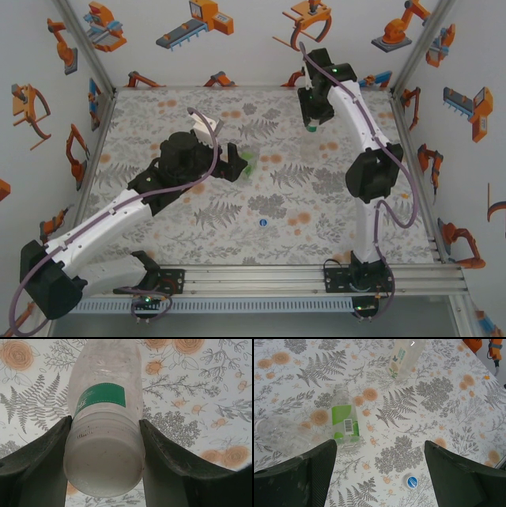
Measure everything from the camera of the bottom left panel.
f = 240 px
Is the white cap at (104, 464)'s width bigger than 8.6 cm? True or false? False.
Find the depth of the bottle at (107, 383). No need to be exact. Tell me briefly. Its depth is about 15 cm.
